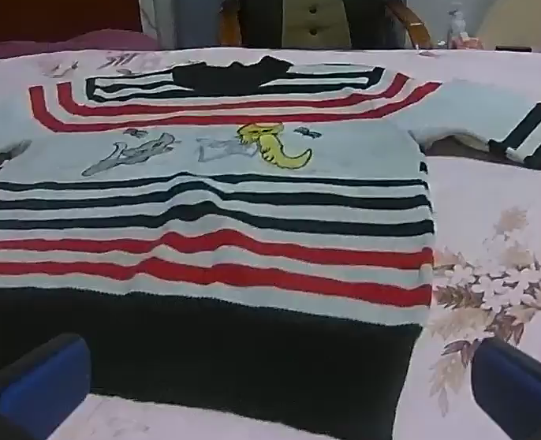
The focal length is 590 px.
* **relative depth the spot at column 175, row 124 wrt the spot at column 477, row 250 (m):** 0.219
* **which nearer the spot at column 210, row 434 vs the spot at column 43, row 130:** spot at column 210, row 434
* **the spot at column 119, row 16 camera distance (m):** 1.979
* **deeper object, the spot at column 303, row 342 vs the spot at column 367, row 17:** spot at column 367, row 17
